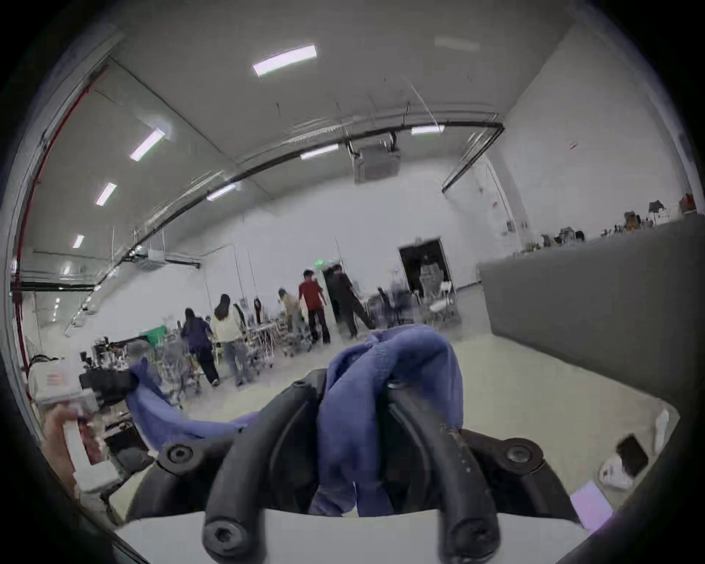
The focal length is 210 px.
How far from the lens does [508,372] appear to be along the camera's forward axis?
0.753m

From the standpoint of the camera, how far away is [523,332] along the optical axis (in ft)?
3.247

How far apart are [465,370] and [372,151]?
3.810 meters

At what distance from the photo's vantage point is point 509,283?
1.073 meters

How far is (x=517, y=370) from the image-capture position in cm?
73.2

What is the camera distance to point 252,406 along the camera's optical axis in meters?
1.129

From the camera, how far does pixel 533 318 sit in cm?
87.4

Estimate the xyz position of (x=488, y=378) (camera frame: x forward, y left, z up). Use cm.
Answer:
(79.0, -64.9, -45.5)

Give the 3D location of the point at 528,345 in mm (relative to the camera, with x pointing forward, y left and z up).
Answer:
(884, -1011, -361)

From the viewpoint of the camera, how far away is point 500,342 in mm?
1093

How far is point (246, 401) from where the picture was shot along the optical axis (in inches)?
48.45

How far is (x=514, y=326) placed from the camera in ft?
3.581

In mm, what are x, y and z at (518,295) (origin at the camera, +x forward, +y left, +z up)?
(1001, -998, -75)
